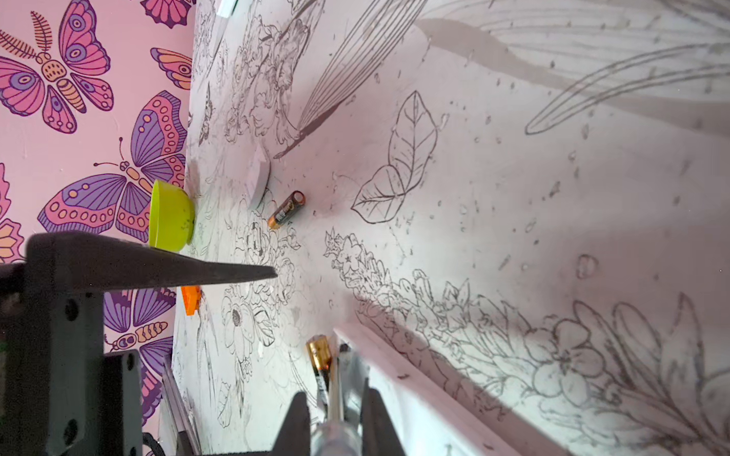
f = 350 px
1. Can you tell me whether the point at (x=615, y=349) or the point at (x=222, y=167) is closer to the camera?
The point at (x=615, y=349)
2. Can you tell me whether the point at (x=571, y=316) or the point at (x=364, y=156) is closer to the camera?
The point at (x=571, y=316)
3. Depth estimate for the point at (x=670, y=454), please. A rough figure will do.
Approximately 9 cm
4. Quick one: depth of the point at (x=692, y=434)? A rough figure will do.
Approximately 9 cm
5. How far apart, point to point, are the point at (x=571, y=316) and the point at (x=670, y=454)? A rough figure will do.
Approximately 3 cm
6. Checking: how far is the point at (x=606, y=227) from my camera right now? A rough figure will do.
Approximately 10 cm
